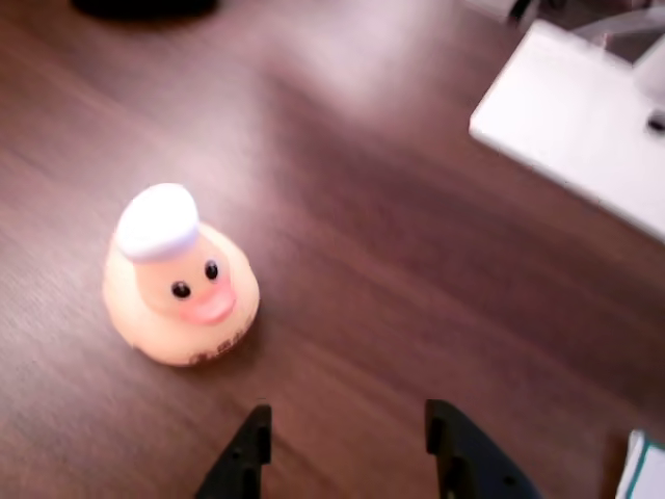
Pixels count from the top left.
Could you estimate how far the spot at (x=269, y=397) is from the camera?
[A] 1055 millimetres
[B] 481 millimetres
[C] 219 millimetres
C
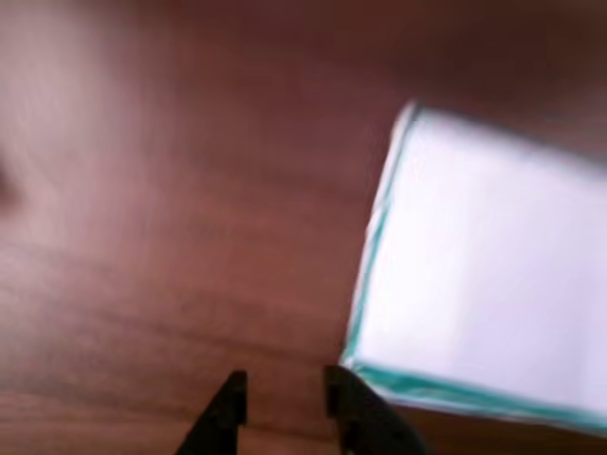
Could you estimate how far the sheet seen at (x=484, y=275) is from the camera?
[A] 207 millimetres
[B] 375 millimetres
A
